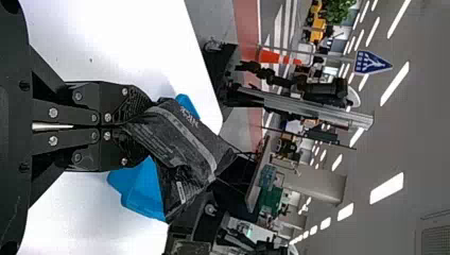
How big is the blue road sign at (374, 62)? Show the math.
Actual span ≈ 44.5 cm
Edge pixels: (355, 62), (388, 62)
Apparent span = 388 - 355 = 33 px
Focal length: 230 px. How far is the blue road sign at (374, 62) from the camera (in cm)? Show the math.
Distance = focal length · actual span / apparent span = 230 · 44.5 / 33 = 310.2 cm
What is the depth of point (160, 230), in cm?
67.1
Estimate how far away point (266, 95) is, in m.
2.032
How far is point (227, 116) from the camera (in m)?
2.267
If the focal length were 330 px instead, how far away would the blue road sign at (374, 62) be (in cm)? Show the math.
Distance = focal length · actual span / apparent span = 330 · 44.5 / 33 = 445.0 cm
